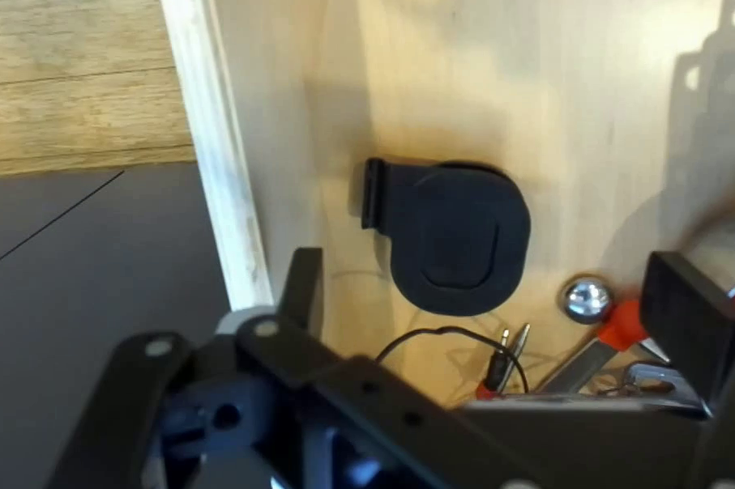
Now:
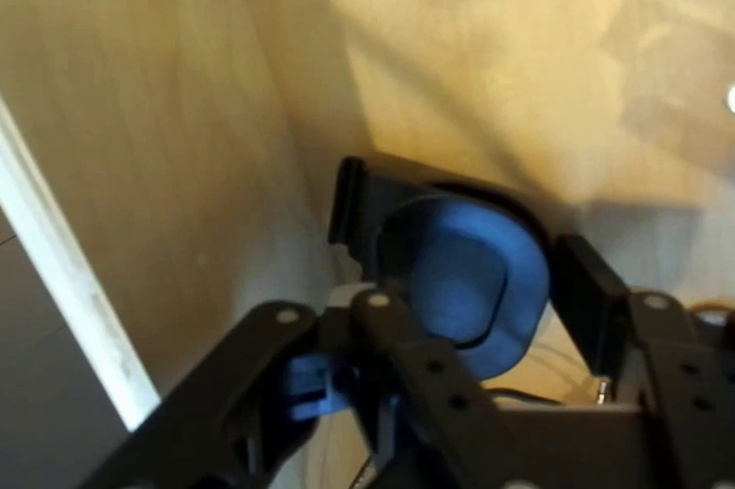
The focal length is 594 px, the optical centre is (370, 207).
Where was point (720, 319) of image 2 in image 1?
[593, 286]
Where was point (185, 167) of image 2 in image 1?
[279, 150]
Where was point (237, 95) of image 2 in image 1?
[294, 104]
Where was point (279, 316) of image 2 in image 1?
on the gripper
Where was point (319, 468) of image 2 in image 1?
hidden
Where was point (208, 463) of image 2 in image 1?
on the gripper
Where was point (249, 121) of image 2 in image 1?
[299, 123]
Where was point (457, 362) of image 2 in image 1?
on the gripper
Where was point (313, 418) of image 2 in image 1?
on the gripper
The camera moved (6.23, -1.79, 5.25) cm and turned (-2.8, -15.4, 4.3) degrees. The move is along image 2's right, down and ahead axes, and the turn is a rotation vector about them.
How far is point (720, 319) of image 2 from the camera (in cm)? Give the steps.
Same point in image 1: (593, 286)
Lens distortion: small
With the camera's turn undone = (593, 286) rotated by (2.8, 15.4, -4.3) degrees = (805, 240)
Disparity in x = 805 - 720 = 85 px
Pixels from centre = 805 - 370 = 435 px
Depth = (focal length × move right - pixels from centre × move ahead) / disparity = (594 × 6.23 - 435 × 5.25) / 85 = (3700.62 - 2283.75) / 85 = 1416.87 / 85 = 16.7 cm
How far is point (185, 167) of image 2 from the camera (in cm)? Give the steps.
Same point in image 1: (279, 150)
Lens distortion: small
With the camera's turn undone = (279, 150) rotated by (2.8, 15.4, -4.3) degrees = (434, 122)
Disparity in x = 434 - 185 = 249 px
Pixels from centre = 434 - 370 = 64 px
Depth = (focal length × move right - pixels from centre × move ahead) / disparity = (594 × 6.23 - 64 × 5.25) / 249 = (3700.62 - 336) / 249 = 3364.62 / 249 = 13.5 cm
